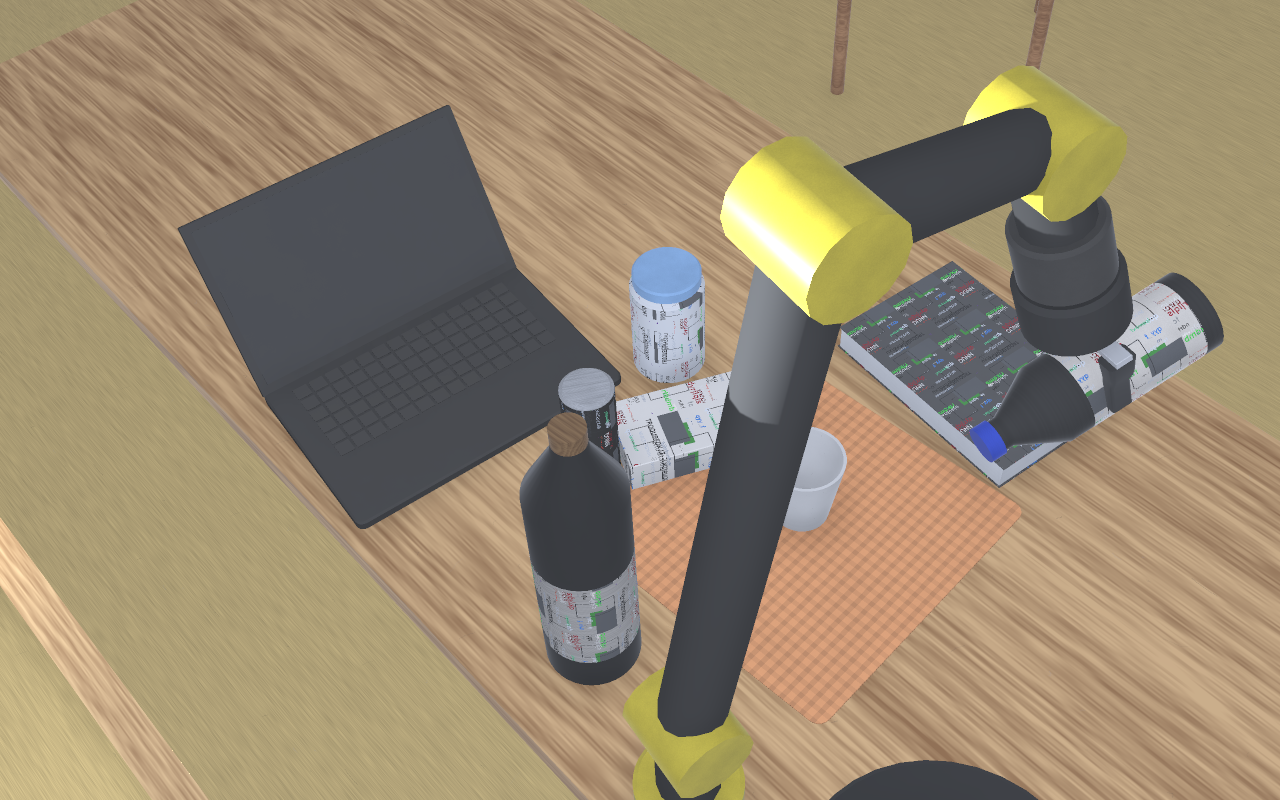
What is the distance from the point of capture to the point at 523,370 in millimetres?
1480

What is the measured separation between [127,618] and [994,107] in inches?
66.29

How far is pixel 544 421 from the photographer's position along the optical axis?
1.435 meters

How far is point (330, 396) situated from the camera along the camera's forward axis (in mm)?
1465

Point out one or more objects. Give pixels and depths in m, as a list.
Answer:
- jar (667,314): 1.389 m
- bottle (1077,381): 1.041 m

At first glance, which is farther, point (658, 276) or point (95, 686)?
point (658, 276)

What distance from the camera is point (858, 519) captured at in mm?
1351

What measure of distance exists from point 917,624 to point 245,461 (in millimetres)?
1393

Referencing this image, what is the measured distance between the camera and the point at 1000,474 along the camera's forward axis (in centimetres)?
135.9

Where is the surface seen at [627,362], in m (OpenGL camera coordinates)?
(-0.013, 0.040, -1.498)

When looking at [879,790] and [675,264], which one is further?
[675,264]

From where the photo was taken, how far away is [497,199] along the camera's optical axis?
1678 millimetres

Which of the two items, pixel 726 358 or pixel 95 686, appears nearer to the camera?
pixel 95 686

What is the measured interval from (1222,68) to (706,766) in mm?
2395

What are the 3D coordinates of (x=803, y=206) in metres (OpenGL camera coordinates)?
(0.084, 0.100, -0.716)

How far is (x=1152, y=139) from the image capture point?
276.3 cm

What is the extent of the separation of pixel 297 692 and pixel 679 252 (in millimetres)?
1007

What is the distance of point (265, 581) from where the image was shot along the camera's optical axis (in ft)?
7.094
